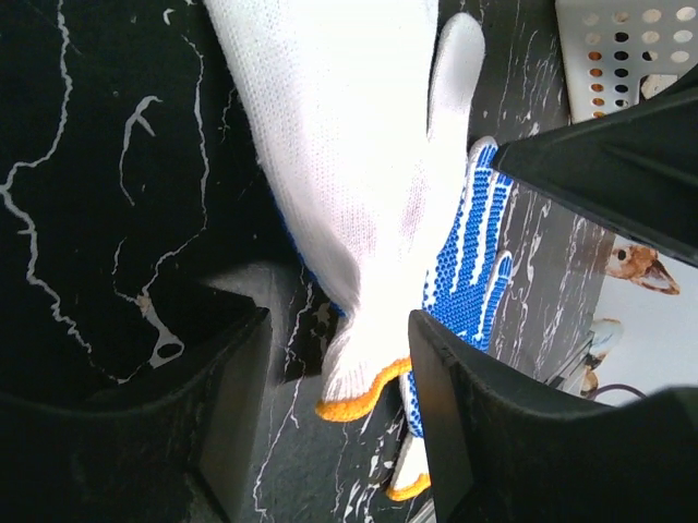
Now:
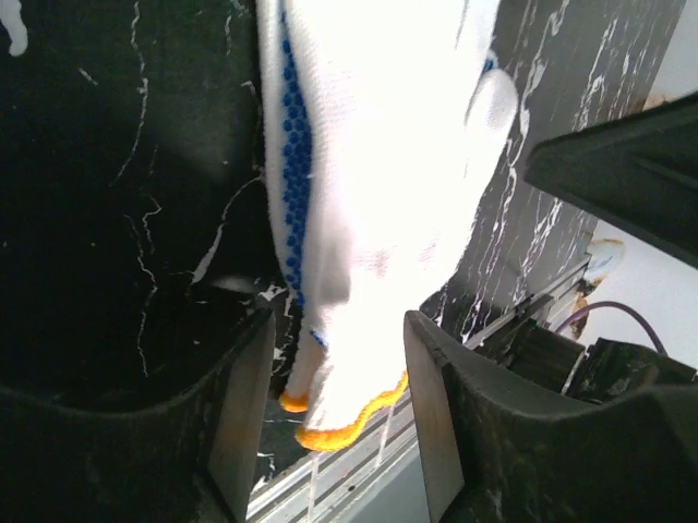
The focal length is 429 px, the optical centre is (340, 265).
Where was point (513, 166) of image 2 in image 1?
[524, 302]
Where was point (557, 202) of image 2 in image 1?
[559, 308]
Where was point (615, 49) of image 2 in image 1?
hidden
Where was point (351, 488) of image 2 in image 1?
out of view
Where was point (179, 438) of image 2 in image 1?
on the gripper
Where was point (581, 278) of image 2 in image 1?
[588, 353]
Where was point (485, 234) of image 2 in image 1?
[508, 351]
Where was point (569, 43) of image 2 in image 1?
[556, 214]
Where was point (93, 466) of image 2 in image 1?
on the gripper
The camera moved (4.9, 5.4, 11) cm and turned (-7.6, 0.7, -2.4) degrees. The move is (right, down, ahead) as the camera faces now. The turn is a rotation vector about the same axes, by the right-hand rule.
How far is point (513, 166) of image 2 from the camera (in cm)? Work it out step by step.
In image 1: (524, 302)
Lens distortion: small
Without the rotation = (524, 302) rotated by (7.6, -0.7, 2.4) degrees = (517, 252)
Disparity in y = 252 - 166 = 86 px
Pixels from centre = 252 - 265 = -13 px
Depth = (focal length * move down - pixels from centre * move ahead) / disparity = (429 * 5.4 - (-13) * 11) / 86 = (2316.6 - (-143)) / 86 = 2459.6 / 86 = 28.6 cm
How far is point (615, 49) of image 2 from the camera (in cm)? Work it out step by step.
In image 1: hidden, so can't triangulate
Depth by eye: about 35.3 cm
